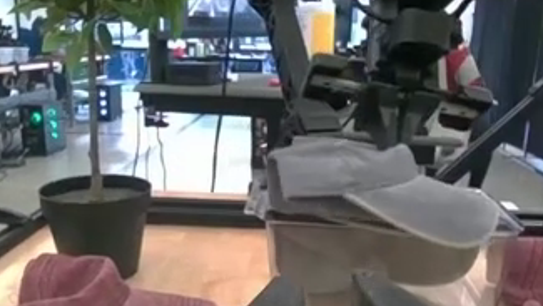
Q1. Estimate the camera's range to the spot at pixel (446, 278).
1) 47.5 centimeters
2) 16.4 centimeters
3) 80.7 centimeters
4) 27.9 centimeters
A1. 1

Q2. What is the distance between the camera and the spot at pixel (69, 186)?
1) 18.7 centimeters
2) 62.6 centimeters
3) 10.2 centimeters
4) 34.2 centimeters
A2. 2

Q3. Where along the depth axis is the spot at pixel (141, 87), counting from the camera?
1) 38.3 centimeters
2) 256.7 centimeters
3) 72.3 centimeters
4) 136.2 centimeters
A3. 4

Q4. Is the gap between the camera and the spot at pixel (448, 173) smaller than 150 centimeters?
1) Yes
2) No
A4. 1

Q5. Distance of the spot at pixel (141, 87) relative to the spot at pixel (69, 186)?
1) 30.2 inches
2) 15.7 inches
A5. 1

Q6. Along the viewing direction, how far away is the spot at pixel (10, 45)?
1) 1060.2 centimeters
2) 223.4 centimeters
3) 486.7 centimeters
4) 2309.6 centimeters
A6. 3

